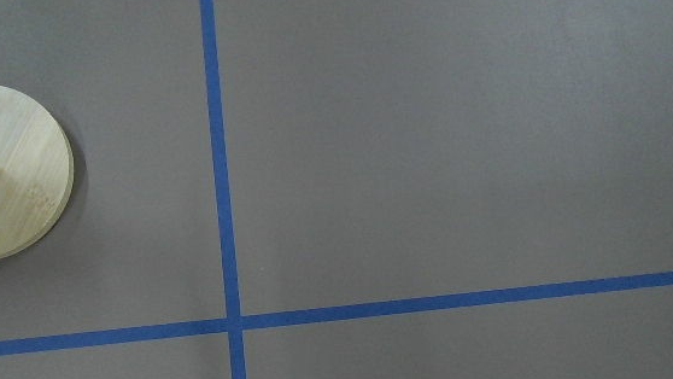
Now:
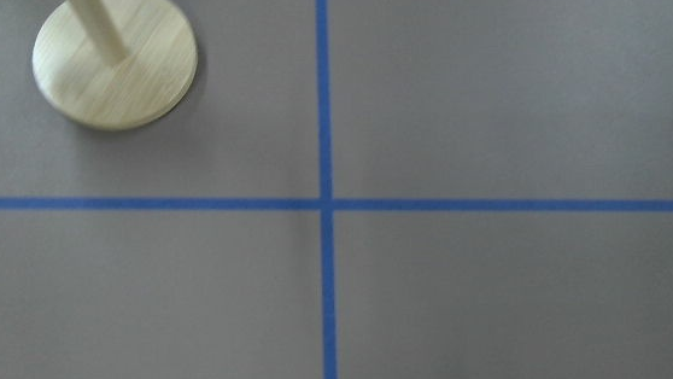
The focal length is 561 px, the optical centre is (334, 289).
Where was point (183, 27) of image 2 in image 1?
[53, 131]
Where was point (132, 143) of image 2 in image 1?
[8, 273]
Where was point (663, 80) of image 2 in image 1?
[604, 140]
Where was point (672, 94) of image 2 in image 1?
[614, 157]
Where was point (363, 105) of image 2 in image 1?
[268, 203]
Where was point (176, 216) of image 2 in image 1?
[67, 355]
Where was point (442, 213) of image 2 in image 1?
[364, 321]
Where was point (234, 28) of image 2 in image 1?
[114, 123]
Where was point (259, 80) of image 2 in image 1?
[148, 184]
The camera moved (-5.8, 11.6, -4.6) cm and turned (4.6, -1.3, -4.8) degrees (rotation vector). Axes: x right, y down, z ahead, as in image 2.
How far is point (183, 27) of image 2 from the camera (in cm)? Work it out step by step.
Match in image 1: (53, 131)
Lens distortion: small
Without the rotation = (53, 131) rotated by (-4.6, 1.3, 4.8) degrees = (86, 158)
Disparity in y = 158 − 27 = 131 px
Pixels from centre = 158 − 289 = -131 px
Depth = (focal length × move down − pixels from centre × move ahead) ÷ disparity = (561 × 11.6 − (-131) × (-4.6)) ÷ 131 = (6507.6 − 602.6) ÷ 131 = 5905 ÷ 131 = 45.1 cm
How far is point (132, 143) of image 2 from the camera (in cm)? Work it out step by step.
Match in image 1: (8, 273)
Lens distortion: small
Without the rotation = (8, 273) rotated by (-4.6, 1.3, 4.8) degrees = (26, 292)
Disparity in y = 292 − 143 = 149 px
Pixels from centre = 292 − 289 = 3 px
Depth = (focal length × move down − pixels from centre × move ahead) ÷ disparity = (561 × 11.6 − 3 × (-4.6)) ÷ 149 = (6507.6 − (-13.8)) ÷ 149 = 6521.4 ÷ 149 = 43.8 cm
